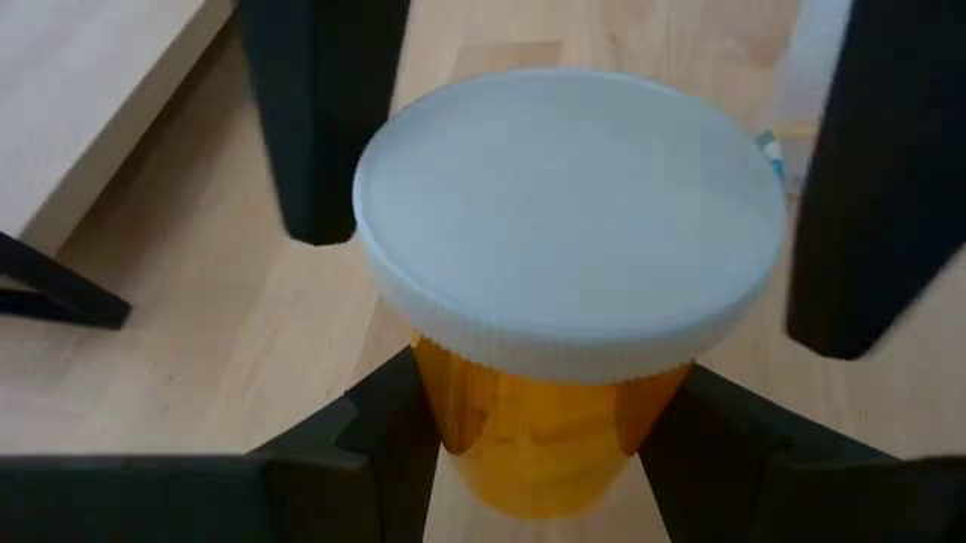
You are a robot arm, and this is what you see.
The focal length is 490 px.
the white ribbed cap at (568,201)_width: 4.0 centimeters
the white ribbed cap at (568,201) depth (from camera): 4.8 centimeters
